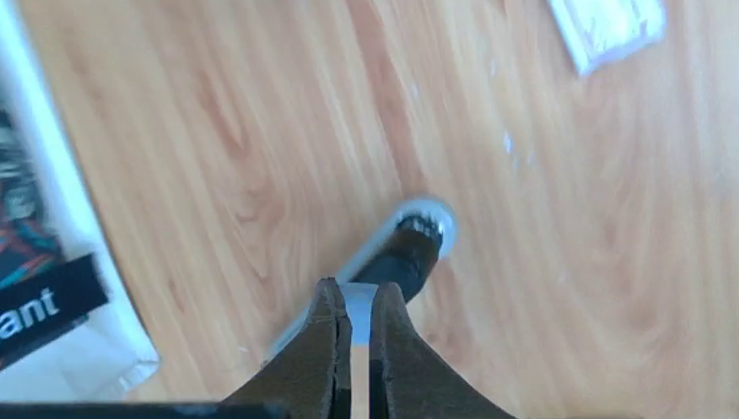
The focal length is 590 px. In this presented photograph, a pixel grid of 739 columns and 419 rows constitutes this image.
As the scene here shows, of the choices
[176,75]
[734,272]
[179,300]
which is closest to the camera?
[734,272]

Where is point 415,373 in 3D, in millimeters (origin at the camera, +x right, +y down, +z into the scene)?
(7, 25, 87)

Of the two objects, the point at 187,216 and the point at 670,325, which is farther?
the point at 187,216

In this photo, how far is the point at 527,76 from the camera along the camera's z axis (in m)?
0.287

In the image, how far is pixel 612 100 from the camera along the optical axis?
0.921 ft

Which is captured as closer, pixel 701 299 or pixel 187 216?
pixel 701 299

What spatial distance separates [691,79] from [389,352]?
0.242 meters

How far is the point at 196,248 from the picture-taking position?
0.366 meters

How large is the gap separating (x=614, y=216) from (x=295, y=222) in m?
0.175

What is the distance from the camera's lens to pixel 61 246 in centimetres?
36.4

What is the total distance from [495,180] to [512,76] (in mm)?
54

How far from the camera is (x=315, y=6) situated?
30.0 cm

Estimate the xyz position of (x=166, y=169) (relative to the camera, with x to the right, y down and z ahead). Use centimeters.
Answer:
(-12.2, -2.4, 35.3)

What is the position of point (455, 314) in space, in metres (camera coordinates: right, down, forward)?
(0.050, 0.061, 0.338)

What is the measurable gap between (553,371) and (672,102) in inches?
6.30

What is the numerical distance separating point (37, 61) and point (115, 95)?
54 mm

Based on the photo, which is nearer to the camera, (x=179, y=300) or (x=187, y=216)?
(x=187, y=216)

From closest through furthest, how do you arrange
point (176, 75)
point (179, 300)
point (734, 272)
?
point (734, 272) < point (176, 75) < point (179, 300)

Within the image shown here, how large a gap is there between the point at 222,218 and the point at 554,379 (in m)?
0.219

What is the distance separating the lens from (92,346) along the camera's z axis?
1.224ft

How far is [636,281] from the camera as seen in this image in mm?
307

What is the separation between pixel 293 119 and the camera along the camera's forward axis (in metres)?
0.322

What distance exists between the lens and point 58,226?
366 mm
